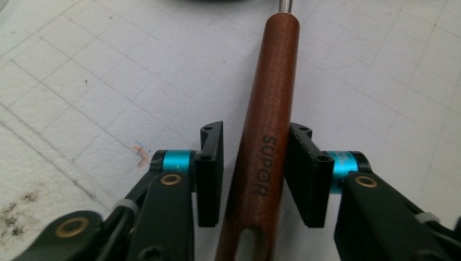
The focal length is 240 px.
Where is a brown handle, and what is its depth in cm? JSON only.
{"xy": [254, 194], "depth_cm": 6.9}
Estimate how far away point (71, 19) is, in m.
0.144
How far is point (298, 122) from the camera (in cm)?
12.3
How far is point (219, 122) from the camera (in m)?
0.095
